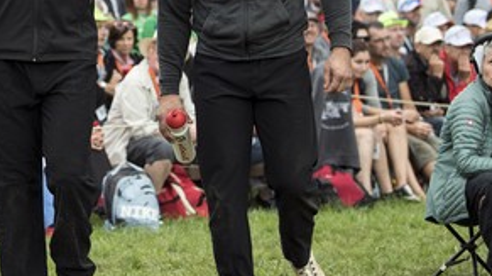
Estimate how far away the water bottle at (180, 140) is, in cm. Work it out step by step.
Edge pixels: (173, 109), (188, 164)
Real size ≈ 27.7 cm
Size in pixels = √((188 - 173)² + (164 - 109)²) = 57 px
Focal length ≈ 1670 px
Distance = focal length × real size / size in pixels = 1670 × 27.7 / 57 = 811.6 cm
